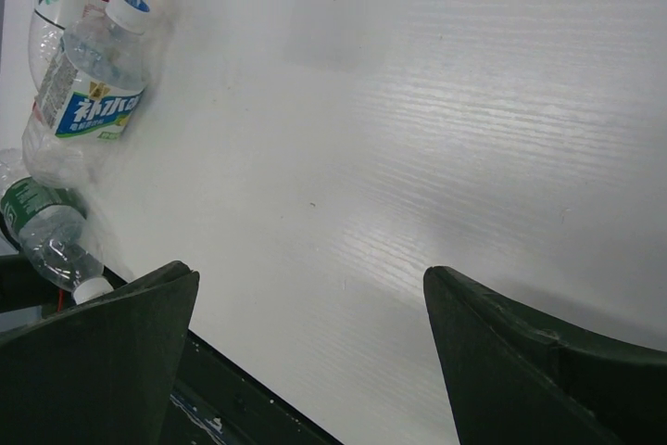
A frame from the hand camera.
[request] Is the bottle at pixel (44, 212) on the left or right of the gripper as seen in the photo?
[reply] Left.
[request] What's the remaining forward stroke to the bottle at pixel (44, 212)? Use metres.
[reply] 0.180 metres.
